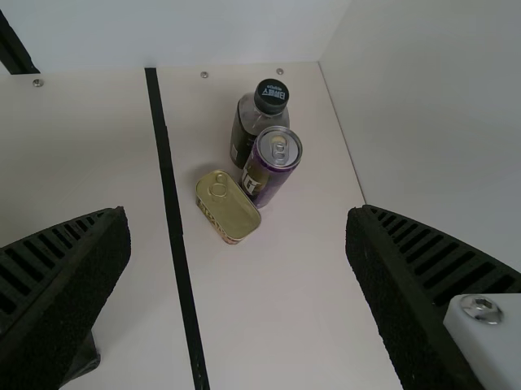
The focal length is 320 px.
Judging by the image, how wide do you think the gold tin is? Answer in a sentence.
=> A grasp on the gold tin requires a jaw opening of about 0.059 metres.
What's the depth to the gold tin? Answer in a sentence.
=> The range from the camera to the gold tin is 0.437 metres.
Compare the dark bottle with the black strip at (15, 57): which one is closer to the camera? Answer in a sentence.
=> For the dark bottle versus the black strip at (15, 57), closer to the camera is the dark bottle.
